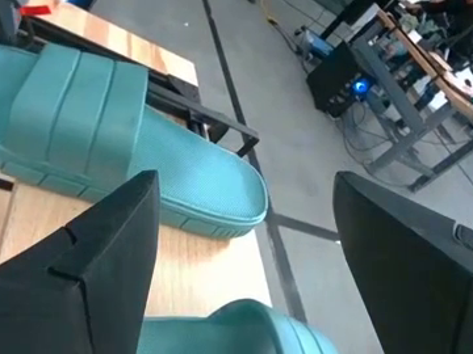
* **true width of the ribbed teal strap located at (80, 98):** 70 mm.
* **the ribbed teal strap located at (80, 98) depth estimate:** 255 mm.
